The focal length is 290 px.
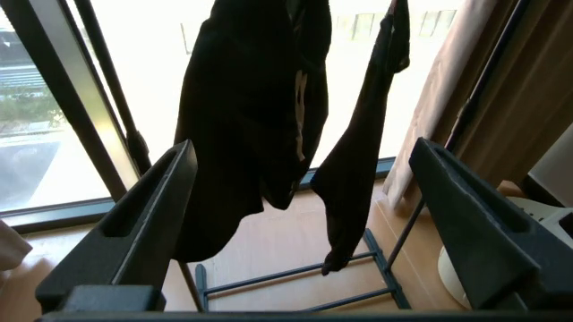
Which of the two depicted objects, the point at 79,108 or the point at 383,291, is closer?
the point at 79,108

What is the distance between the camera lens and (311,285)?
3.869 ft

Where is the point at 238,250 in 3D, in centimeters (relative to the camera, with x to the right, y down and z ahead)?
(-19.9, 39.9, 128.2)

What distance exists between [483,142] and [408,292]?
2.202ft

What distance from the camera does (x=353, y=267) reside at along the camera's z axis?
48.58 inches

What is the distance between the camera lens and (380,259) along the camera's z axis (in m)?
1.257

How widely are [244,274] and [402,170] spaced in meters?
0.824

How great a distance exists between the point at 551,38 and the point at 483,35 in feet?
0.763

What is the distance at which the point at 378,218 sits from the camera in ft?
4.646

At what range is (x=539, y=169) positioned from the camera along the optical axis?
145.1cm

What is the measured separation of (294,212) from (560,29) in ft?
3.793

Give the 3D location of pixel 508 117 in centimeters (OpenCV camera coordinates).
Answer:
(81.0, -15.5, 103.5)

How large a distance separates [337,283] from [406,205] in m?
0.552

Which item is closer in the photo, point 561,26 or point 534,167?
point 561,26

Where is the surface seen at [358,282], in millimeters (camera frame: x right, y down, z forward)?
(308, 501, 1189)

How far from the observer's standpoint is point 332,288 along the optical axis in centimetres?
116.9

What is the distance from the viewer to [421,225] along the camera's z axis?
4.620 ft

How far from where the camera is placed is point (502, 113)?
1.035 m

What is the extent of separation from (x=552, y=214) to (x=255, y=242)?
3.803ft

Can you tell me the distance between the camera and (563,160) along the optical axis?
1338 millimetres

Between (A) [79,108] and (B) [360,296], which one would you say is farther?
(B) [360,296]
